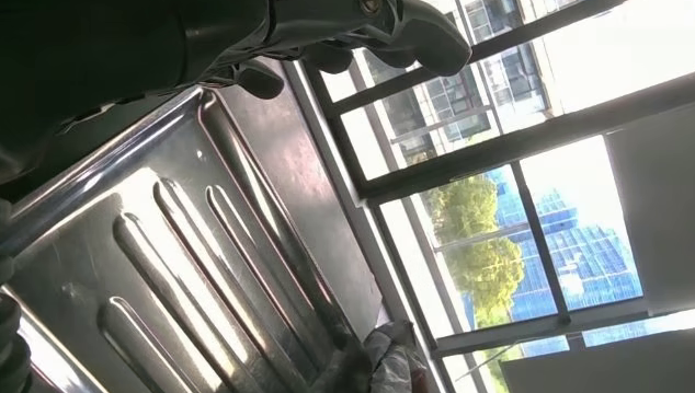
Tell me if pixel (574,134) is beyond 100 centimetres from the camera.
yep
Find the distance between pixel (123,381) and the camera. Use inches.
approx. 8.5 inches
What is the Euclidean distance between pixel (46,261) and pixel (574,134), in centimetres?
approx. 232.6 centimetres
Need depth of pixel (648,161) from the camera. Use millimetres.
approx. 2101 millimetres
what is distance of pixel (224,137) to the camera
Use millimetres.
approx. 343 millimetres
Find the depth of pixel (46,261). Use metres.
approx. 0.198 metres
